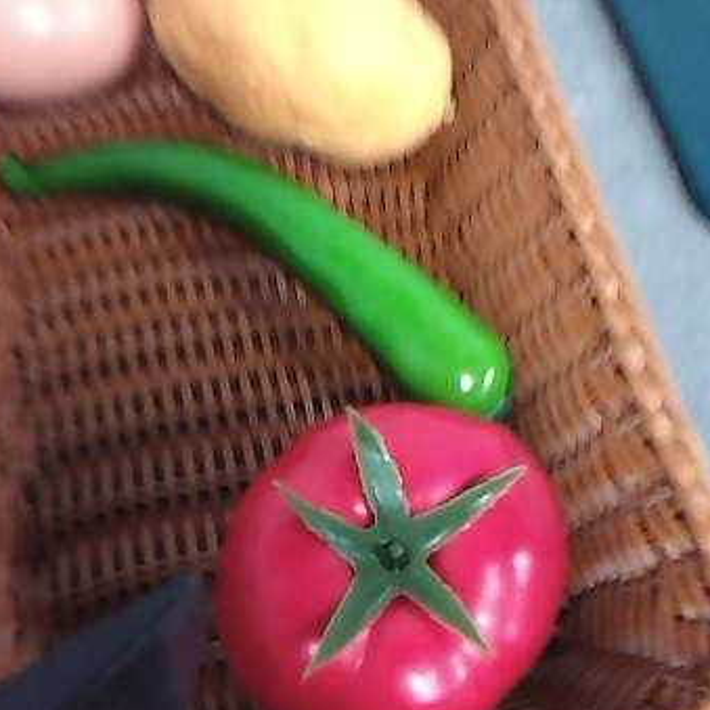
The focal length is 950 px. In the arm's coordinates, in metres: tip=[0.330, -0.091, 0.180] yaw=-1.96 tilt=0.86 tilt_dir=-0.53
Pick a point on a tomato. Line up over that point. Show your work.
Tomato: at (396, 579)
Where the gripper would land: (438, 700)
Error right in the image ≈ -0.010 m
Error up in the image ≈ 0.023 m
Image right, in the arm's axes = (cos(yaw), sin(yaw)) = (cos(-1.96), sin(-1.96)) = (-0.379, -0.925)
Image up, in the arm's axes = (-sin(yaw), cos(yaw)) = (0.925, -0.379)
Move = error right × image right + error up × image up = -0.010 × (-0.379, -0.925) + 0.023 × (0.925, -0.379) = (0.025, 0.001) m
New position = tip + move = (0.330, -0.091) + (0.025, 0.001) = (0.355, -0.090) m
Distance to move = √(0.025² + 0.001²) = 0.025 m
Lined up already (within 0.02 m)? 0.025 ≥ 0.02, so no
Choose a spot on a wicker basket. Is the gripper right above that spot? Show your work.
Wicker basket: at (637, 390)
Where the gripper would land: (438, 700)
Error right in the image ≈ 0.050 m
Error up in the image ≈ 0.078 m
Image right, in the arm's axes = (cos(yaw), sin(yaw)) = (cos(-1.96), sin(-1.96)) = (-0.379, -0.925)
Image up, in the arm's axes = (-sin(yaw), cos(yaw)) = (0.925, -0.379)
Move = error right × image right + error up × image up = 0.050 × (-0.379, -0.925) + 0.078 × (0.925, -0.379) = (0.053, -0.076) m
New position = tip + move = (0.330, -0.091) + (0.053, -0.076) = (0.383, -0.167) m
Distance to move = √(0.053² + (-0.076)²) = 0.093 m
Lined up (within 0.02 m)? 0.093 ≥ 0.02, so no
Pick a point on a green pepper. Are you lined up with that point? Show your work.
Green pepper: at (283, 241)
Where the gripper would land: (438, 700)
Error right in the image ≈ -0.045 m
Error up in the image ≈ 0.128 m
Image right, in the arm's axes = (cos(yaw), sin(yaw)) = (cos(-1.96), sin(-1.96)) = (-0.379, -0.925)
Image up, in the arm's axes = (-sin(yaw), cos(yaw)) = (0.925, -0.379)
Move = error right × image right + error up × image up = -0.045 × (-0.379, -0.925) + 0.128 × (0.925, -0.379) = (0.135, -0.007) m
New position = tip + move = (0.330, -0.091) + (0.135, -0.007) = (0.465, -0.098) m
Distance to move = √(0.135² + (-0.007)²) = 0.135 m
Lined up (within 0.02 m)? 0.135 ≥ 0.02, so no
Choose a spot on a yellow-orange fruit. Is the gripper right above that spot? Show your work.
Yellow-orange fruit: at (300, 24)
Where the gripper would land: (438, 700)
Error right in the image ≈ -0.044 m
Error up in the image ≈ 0.178 m
Image right, in the arm's axes = (cos(yaw), sin(yaw)) = (cos(-1.96), sin(-1.96)) = (-0.379, -0.925)
Image up, in the arm's axes = (-sin(yaw), cos(yaw)) = (0.925, -0.379)
Move = error right × image right + error up × image up = -0.044 × (-0.379, -0.925) + 0.178 × (0.925, -0.379) = (0.181, -0.027) m
New position = tip + move = (0.330, -0.091) + (0.181, -0.027) = (0.511, -0.118) m
Distance to move = √(0.181² + (-0.027)²) = 0.183 m
Lined up (within 0.02 m)? 0.183 ≥ 0.02, so no
